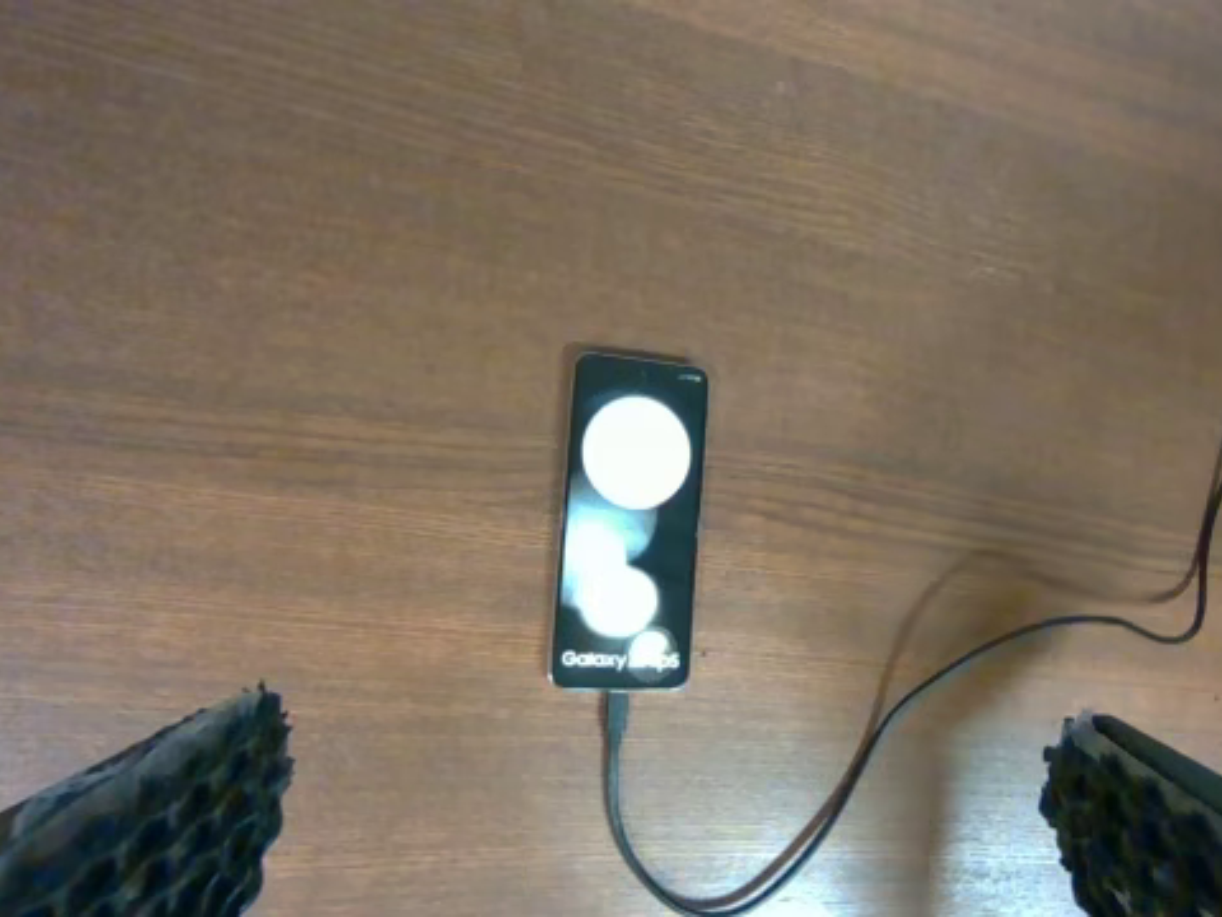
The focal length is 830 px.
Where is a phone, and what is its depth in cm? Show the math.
Position in the image: (637, 429)
Edges: (617, 690), (643, 357)
Size in the image = √((643 − 617)² + (690 − 357)²) = 334 px
Real size ≈ 16.7 cm
Depth = focal length × real size / size in the image = 830 × 16.7 / 334 = 41.5 cm
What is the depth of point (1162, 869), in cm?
8.1
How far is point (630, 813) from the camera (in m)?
0.409
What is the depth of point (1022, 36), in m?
0.526
